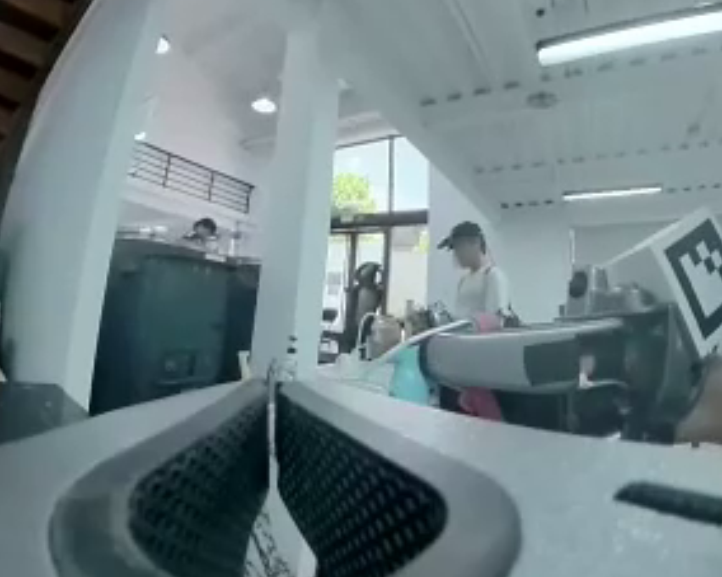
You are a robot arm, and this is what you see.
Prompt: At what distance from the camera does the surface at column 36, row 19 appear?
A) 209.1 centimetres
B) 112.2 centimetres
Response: B) 112.2 centimetres

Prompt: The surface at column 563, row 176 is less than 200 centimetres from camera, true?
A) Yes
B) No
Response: B) No

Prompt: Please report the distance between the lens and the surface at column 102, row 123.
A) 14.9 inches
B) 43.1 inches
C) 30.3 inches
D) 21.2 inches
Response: B) 43.1 inches

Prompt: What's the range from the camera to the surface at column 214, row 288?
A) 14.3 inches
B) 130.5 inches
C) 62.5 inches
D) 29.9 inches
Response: C) 62.5 inches

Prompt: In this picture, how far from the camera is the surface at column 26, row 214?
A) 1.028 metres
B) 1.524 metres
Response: B) 1.524 metres

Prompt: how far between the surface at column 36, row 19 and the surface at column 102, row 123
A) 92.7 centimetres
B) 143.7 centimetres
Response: A) 92.7 centimetres

